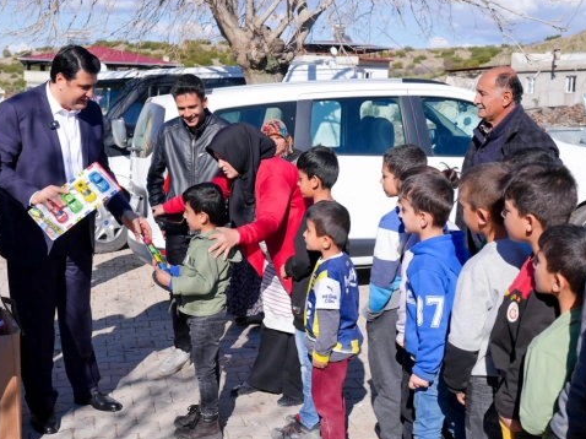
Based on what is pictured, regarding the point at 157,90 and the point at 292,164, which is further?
the point at 157,90

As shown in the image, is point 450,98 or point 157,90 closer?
point 450,98

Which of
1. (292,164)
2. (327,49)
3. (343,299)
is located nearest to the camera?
(343,299)

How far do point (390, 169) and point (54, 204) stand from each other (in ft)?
6.22

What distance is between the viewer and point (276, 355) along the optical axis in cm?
510

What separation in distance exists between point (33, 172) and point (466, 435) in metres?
2.81

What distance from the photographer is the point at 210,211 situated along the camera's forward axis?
4.31m

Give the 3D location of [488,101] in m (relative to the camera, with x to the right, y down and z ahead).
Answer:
(1.14, -0.69, 4.54)

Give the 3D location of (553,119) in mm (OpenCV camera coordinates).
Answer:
(8014, -3077, 24094)

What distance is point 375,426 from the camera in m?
4.68

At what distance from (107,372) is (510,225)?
11.9ft

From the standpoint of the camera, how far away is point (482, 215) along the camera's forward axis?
135 inches

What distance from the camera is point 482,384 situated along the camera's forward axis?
3.21 meters

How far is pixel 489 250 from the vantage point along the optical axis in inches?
128

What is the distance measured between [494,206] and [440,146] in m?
4.57

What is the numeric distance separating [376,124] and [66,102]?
4007 millimetres

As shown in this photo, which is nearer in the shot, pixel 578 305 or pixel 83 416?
pixel 578 305

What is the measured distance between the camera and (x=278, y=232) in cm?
464

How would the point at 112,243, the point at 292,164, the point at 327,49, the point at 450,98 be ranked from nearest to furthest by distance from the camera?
the point at 292,164 < the point at 450,98 < the point at 112,243 < the point at 327,49

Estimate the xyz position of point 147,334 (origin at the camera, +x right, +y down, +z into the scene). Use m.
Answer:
(-1.29, 1.02, 6.67)

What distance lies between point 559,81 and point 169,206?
36393 millimetres

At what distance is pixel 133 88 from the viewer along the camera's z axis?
10.1 m

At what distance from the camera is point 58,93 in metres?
4.45
